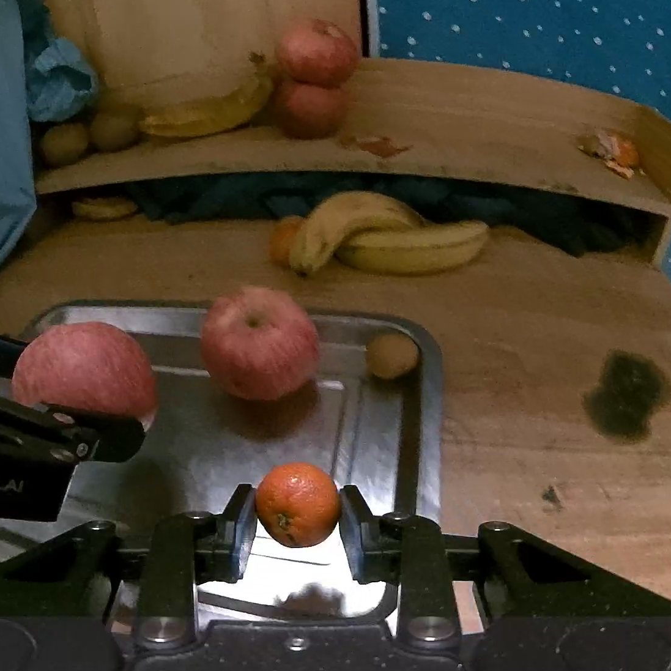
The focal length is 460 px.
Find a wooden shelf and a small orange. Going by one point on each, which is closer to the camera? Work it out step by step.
Wooden shelf: at (475, 148), depth ≈ 35.1 cm
Small orange: at (298, 502), depth ≈ 13.4 cm
Depths: 13.4 < 35.1
Answer: small orange
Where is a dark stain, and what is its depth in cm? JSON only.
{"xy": [626, 391], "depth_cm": 24.6}
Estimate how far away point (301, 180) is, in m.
0.38
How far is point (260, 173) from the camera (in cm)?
37.4
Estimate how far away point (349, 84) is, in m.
0.38
